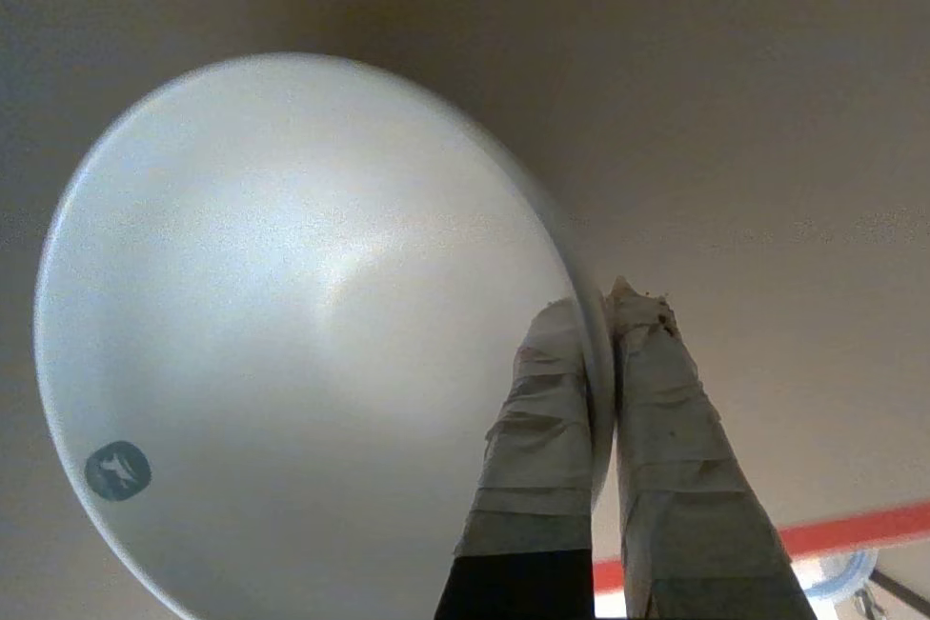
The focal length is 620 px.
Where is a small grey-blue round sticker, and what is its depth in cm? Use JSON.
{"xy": [114, 470], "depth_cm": 13.2}
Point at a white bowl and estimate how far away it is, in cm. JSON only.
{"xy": [305, 263], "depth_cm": 15.8}
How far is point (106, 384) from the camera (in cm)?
13.4
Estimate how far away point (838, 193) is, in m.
0.200
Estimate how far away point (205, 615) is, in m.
0.130
